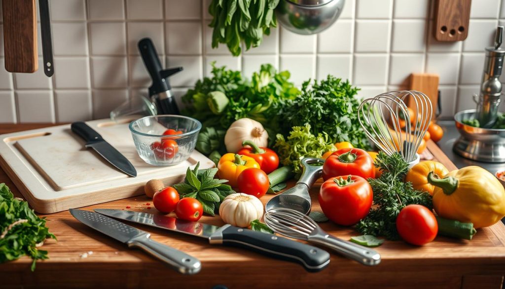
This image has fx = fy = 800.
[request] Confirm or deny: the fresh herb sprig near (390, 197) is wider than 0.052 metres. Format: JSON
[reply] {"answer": true}
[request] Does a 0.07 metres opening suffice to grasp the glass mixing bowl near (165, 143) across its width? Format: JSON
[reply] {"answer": false}
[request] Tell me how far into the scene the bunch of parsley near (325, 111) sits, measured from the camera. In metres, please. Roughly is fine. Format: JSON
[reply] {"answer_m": 1.5}
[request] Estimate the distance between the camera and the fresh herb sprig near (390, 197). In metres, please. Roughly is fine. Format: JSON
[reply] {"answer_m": 1.3}
